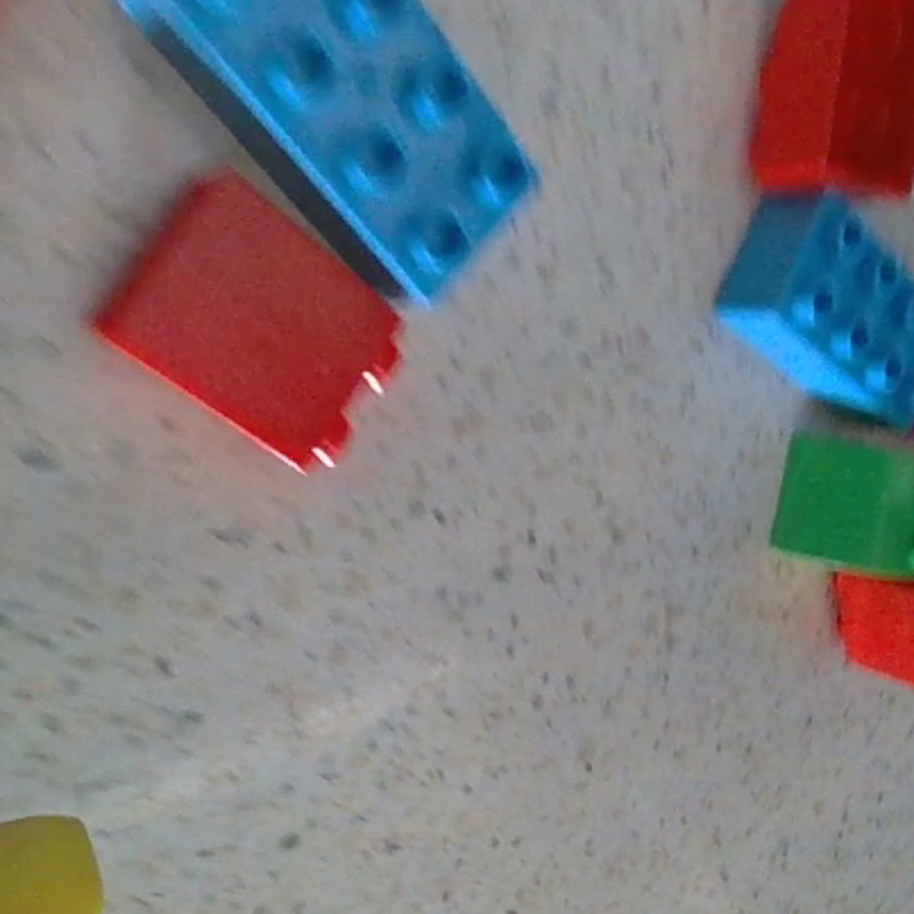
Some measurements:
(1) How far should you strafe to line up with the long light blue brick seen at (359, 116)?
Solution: Maybe 25 mm left.
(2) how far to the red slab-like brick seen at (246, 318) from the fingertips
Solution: 92 mm from the fingertips.
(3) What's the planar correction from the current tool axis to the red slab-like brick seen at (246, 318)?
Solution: Move the gripper 43 mm left and 42 mm up.
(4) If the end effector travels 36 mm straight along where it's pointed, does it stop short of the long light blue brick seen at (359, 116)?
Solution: yes
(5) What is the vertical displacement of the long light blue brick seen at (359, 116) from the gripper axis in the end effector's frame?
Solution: Go 70 mm up.
